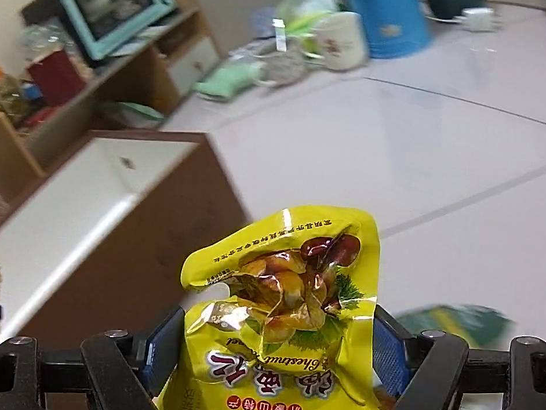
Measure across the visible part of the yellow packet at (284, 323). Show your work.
True size ≈ 5.3 cm
Edge pixels: (185, 321), (372, 325)
Size in pixels = sqrt((372 - 185)^2 + (325 - 321)^2) = 187 px
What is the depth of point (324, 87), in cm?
68.4
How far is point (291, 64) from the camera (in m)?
0.705
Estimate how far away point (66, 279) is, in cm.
31.6
